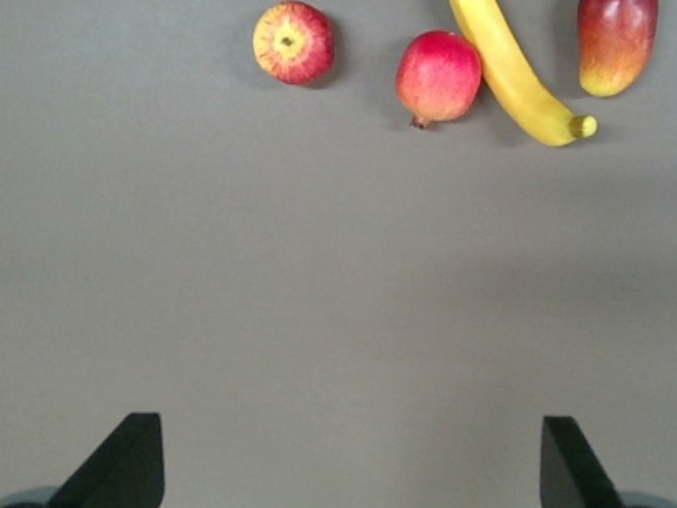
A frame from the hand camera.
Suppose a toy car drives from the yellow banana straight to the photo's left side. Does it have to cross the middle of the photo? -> yes
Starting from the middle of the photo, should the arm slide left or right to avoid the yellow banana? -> left
